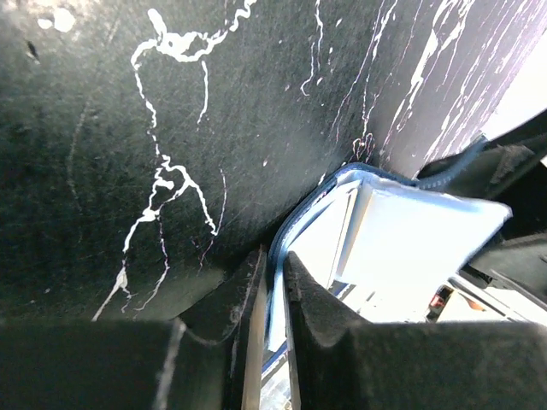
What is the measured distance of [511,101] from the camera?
2.078 feet

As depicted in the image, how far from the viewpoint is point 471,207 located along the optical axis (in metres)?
0.166

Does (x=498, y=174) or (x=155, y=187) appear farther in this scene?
(x=498, y=174)

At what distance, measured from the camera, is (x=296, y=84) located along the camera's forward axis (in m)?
0.103

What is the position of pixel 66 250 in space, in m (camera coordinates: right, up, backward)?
(-0.040, -0.009, -0.072)

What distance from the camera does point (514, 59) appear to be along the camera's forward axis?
1.480ft

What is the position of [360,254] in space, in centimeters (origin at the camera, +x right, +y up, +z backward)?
(4.7, -2.6, -19.8)

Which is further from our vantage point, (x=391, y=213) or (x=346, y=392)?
(x=391, y=213)

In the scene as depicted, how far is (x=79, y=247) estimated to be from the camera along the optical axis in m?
0.074

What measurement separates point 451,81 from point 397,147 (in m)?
0.066

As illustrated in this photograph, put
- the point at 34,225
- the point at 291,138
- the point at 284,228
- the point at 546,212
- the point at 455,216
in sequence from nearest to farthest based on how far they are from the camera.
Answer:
the point at 34,225, the point at 291,138, the point at 284,228, the point at 455,216, the point at 546,212

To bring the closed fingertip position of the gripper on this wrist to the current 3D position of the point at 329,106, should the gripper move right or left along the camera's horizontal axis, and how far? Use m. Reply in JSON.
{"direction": "right", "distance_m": 0.020}

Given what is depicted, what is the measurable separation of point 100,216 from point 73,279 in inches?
0.63

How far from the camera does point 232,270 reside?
5.56 inches

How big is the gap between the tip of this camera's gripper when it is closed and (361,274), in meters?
0.083

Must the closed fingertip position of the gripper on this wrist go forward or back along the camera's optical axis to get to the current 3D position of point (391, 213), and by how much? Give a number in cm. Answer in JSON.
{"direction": "forward", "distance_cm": 2.5}

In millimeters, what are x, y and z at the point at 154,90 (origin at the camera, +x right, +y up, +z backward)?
(-21, 21, -67)

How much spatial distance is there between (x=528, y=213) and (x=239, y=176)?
230 mm

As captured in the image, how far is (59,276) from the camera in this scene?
0.244 ft

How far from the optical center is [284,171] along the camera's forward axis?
0.416ft

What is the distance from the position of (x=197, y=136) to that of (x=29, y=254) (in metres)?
0.040

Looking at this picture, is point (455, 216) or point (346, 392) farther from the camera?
point (455, 216)

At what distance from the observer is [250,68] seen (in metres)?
0.084

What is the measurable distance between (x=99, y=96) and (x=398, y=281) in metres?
0.192

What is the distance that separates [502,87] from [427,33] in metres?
0.458

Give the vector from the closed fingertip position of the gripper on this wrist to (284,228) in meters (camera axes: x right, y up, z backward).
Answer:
(0.005, 0.010, 0.003)

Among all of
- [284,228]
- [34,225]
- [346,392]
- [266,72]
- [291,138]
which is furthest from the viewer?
[284,228]
